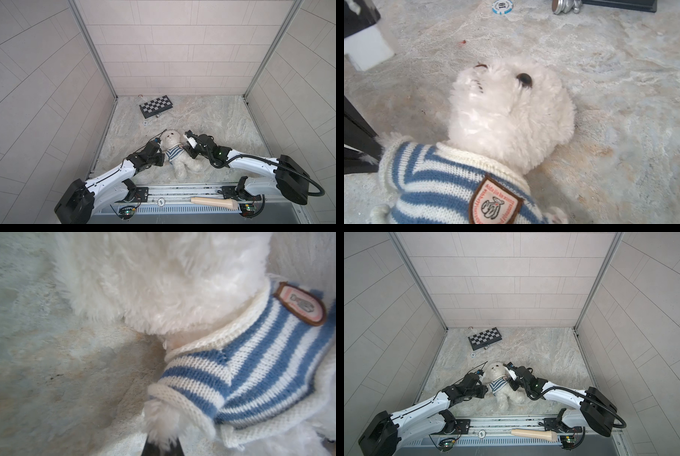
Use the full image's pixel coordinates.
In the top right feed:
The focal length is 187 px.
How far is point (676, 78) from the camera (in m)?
0.26
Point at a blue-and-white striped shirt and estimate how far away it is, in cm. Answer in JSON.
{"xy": [442, 197], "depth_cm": 12.9}
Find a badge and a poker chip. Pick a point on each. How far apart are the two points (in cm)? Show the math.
Badge: at (494, 209), depth ≈ 12.1 cm
Poker chip: at (502, 7), depth ≈ 35.4 cm
Offset across the image ≈ 26.7 cm
Depth offset = 35.4 − 12.1 = 23.3 cm
Distance = √(offset across the image² + depth offset²) = √(26.7² + 23.3²) = 35.4 cm
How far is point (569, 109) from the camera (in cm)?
20.9
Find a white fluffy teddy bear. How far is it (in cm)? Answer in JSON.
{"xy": [512, 108], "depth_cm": 16.6}
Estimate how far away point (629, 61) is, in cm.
27.4
